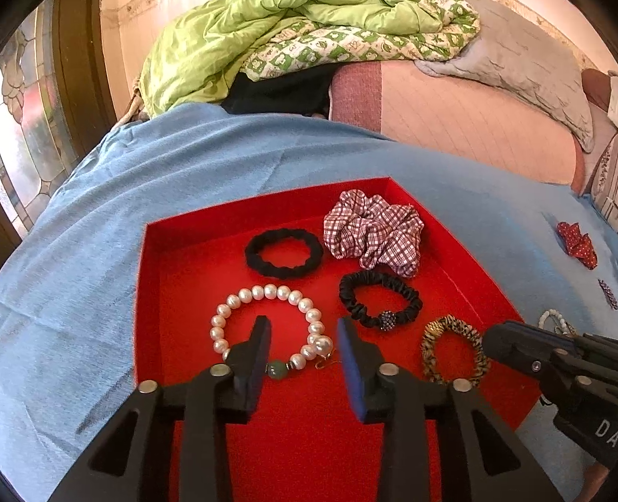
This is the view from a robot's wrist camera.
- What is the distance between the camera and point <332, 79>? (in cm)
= 44.6
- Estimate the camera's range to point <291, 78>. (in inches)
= 17.2
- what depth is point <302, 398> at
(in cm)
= 12.2
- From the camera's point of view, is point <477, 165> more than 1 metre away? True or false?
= False.
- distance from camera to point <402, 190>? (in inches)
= 8.8
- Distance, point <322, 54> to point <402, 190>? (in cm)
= 37.8
